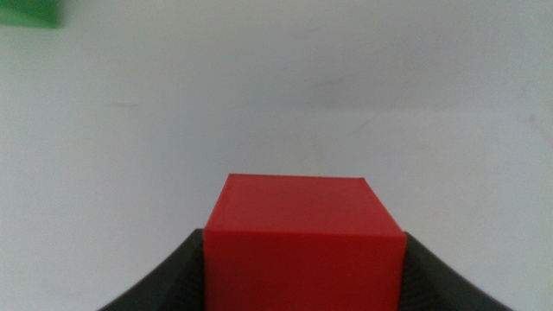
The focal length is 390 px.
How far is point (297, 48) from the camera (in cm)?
22.2
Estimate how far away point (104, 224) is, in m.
0.226
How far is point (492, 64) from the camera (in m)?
0.231
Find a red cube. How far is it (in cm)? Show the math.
Pixel: (306, 238)
Endpoints: (204, 242), (405, 242)
Size in pixels = 405 - 204 = 201 px
Actual size ≈ 5.4 cm
Distance = focal length · actual size / size in pixels = 390 · 5.4 / 201 = 10.5 cm
